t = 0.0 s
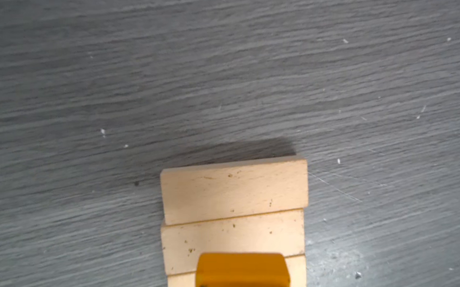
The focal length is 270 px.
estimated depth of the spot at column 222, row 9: 14.2 centimetres.
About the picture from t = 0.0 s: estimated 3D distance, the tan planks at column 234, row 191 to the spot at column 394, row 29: 12.5 centimetres.
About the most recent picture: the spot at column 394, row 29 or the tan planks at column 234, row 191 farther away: The spot at column 394, row 29.
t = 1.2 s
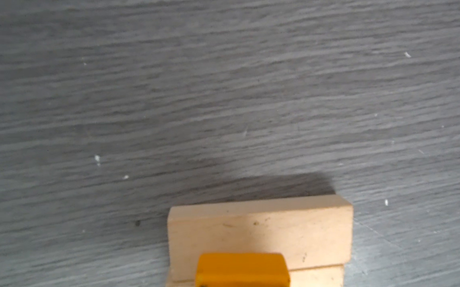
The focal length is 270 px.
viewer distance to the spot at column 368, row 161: 12.2 centimetres.
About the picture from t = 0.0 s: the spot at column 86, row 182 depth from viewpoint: 14.0 centimetres.
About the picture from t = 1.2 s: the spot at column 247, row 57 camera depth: 11.2 centimetres.
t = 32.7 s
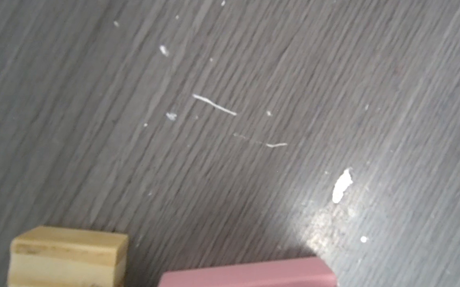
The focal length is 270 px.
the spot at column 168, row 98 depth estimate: 9.7 centimetres.
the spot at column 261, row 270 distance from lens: 9.2 centimetres.
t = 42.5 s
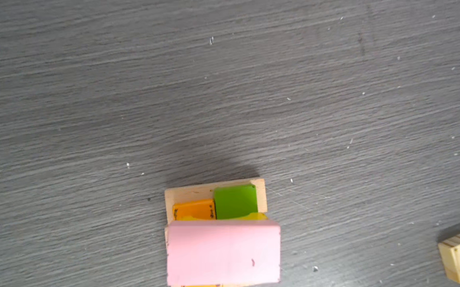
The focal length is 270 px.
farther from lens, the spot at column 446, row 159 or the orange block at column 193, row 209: The spot at column 446, row 159.
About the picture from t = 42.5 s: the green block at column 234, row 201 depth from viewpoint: 18.4 centimetres.
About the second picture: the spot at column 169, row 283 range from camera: 10.5 centimetres.
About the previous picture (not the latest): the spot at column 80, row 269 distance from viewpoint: 8.0 centimetres.
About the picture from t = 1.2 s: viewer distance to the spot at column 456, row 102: 12.4 centimetres.
